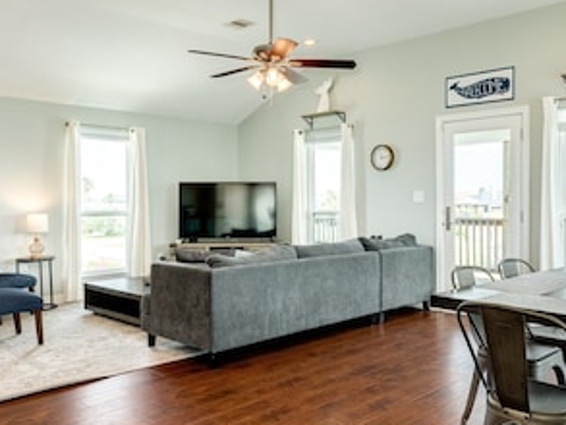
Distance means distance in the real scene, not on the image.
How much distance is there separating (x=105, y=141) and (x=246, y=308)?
13.7 ft

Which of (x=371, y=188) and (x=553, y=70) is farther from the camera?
(x=371, y=188)

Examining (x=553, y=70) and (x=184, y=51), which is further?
(x=184, y=51)

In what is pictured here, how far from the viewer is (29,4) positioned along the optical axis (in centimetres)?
531

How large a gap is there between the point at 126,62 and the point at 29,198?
1.94 m

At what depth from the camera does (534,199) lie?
5.41 meters

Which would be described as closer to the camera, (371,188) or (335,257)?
(335,257)

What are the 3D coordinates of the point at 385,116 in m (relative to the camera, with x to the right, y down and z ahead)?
(1.25, -1.16, 6.69)

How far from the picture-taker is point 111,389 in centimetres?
379

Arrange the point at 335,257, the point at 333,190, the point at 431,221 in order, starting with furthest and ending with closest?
1. the point at 333,190
2. the point at 431,221
3. the point at 335,257

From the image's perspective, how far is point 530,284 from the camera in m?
3.06

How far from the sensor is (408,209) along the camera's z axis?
21.3ft

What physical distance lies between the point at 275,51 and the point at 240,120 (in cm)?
465

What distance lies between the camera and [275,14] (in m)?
5.53

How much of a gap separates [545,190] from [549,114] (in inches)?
28.1

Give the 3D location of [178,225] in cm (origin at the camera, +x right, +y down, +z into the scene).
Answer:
(-145, 17, 810)

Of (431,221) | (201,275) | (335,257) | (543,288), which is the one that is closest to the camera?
(543,288)

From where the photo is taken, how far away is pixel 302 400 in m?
3.51

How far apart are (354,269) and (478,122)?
215cm

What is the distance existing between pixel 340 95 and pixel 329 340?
3449 mm

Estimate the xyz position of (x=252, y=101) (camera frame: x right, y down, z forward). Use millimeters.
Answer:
(-428, -1633, 8265)

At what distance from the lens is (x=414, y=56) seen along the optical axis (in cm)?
638

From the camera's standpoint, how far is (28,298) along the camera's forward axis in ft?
15.7
